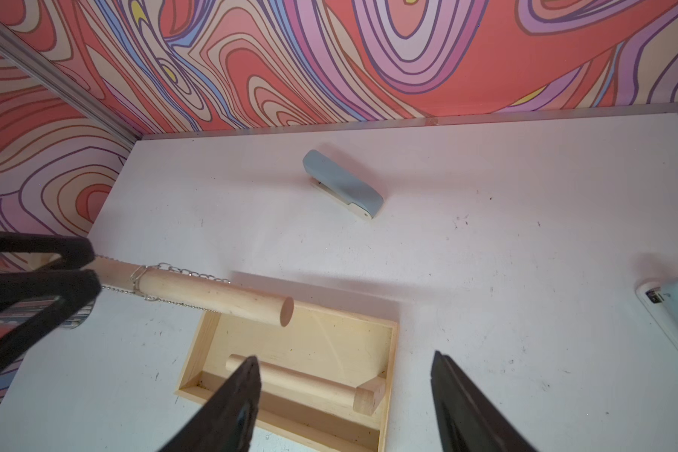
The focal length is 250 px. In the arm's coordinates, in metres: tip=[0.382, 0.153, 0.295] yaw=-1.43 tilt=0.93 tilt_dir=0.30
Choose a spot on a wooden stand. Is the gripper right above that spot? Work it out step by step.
Wooden stand: at (327, 358)
Spot straight below the gripper: (391, 360)
Gap right in the picture: about -0.095 m
Gap up in the picture: about 0.001 m
Picture right, in the arm's axes = (cos(yaw), sin(yaw)) = (cos(-1.43), sin(-1.43)) = (0.140, -0.990)
Picture up, in the arm's axes = (-sin(yaw), cos(yaw)) = (0.990, 0.140)
Move = gap right * picture right + gap up * picture up = -0.095 * (0.140, -0.990) + 0.001 * (0.990, 0.140) = (-0.012, 0.094) m
Goal = tip + move = (0.382, 0.153) + (-0.012, 0.094) = (0.370, 0.247) m
Distance to move = sqrt((-0.012)^2 + 0.094^2) = 0.095 m
Lined up (within 0.02 m)? 0.095 >= 0.02, so no
